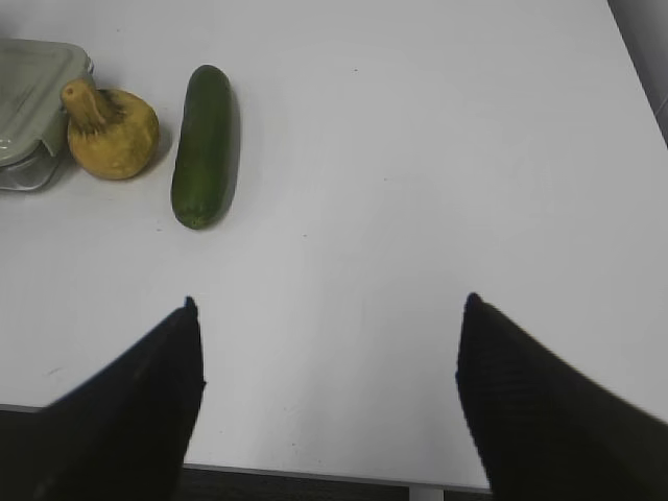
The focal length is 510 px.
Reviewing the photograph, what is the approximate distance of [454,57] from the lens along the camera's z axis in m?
0.54

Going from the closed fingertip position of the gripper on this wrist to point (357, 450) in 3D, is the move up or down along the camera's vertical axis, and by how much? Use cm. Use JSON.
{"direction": "down", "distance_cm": 11.0}

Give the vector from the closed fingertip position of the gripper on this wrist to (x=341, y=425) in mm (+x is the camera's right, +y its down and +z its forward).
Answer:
(5, 98, 206)

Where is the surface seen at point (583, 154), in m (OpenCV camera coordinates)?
(0.223, -0.069, 0.465)

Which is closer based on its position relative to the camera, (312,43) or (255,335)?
(255,335)

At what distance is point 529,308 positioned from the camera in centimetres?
37.7

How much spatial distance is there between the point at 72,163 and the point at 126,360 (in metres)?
0.41

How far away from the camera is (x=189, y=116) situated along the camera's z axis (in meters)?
0.43

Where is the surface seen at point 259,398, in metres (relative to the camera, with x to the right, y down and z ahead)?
(-0.050, 0.109, 0.336)

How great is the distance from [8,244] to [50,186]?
0.196ft

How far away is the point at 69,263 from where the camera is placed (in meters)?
0.39

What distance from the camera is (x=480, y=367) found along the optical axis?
0.351 feet

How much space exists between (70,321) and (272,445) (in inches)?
6.61

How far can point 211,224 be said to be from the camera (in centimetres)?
41.2

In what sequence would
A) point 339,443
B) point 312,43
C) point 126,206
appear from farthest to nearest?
point 312,43 → point 126,206 → point 339,443

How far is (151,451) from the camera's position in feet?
0.29

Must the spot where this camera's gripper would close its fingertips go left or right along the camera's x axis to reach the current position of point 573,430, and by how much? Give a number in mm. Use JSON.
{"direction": "right", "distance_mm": 34}

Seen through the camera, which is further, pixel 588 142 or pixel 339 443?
pixel 588 142

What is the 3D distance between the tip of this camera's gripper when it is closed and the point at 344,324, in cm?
24.9

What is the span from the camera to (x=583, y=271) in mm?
396

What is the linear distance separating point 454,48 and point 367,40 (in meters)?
0.09

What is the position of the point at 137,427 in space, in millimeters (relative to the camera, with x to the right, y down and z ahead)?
(-32, 31, 82)

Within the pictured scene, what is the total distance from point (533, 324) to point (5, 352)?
366 millimetres

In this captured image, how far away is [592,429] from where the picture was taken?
2.78 inches

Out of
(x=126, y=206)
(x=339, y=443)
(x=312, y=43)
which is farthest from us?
(x=312, y=43)

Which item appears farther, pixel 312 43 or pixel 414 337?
pixel 312 43

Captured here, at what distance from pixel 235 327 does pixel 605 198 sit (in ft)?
1.06
